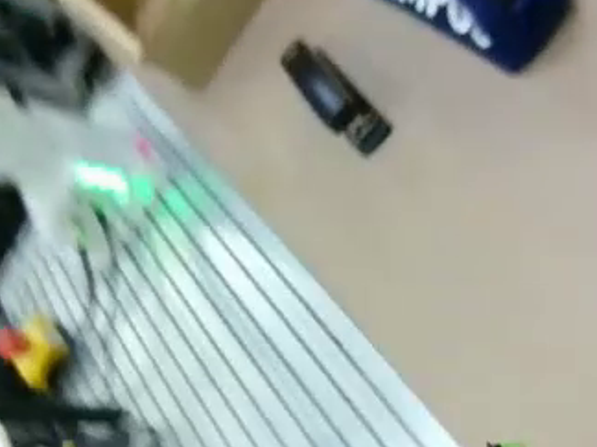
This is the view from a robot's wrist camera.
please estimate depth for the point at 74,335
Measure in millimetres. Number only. 939
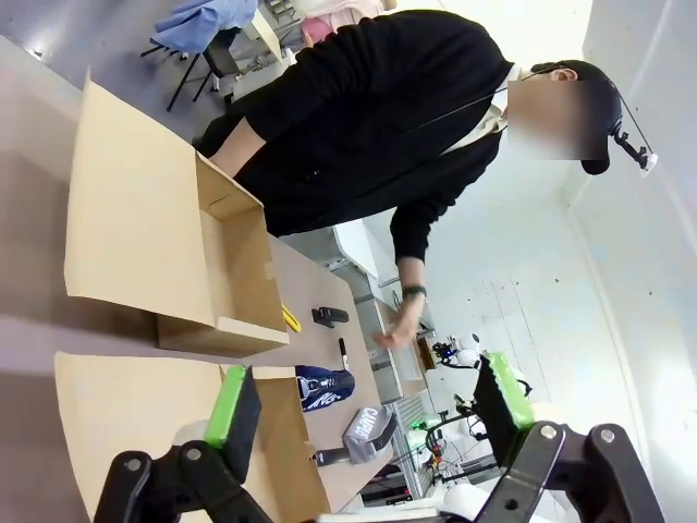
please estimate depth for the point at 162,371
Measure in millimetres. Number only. 298
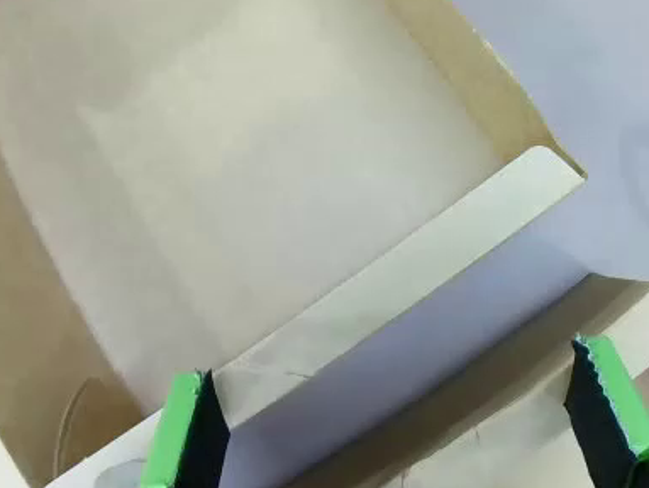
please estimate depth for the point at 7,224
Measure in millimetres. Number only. 248
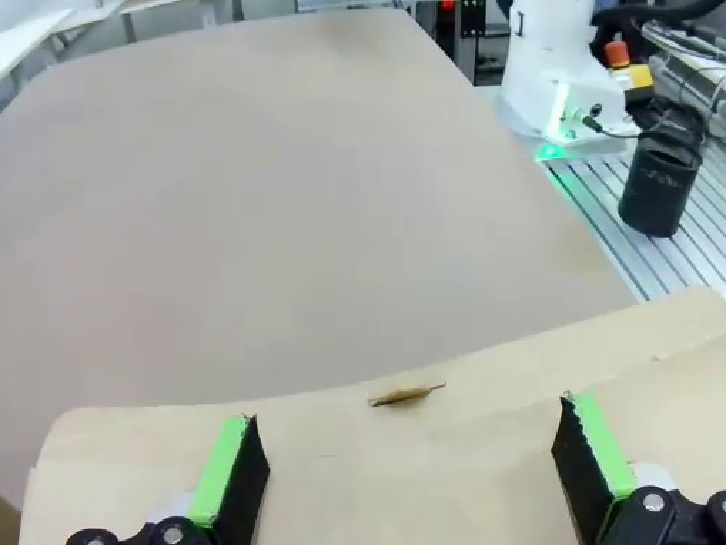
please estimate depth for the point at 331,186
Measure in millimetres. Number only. 377
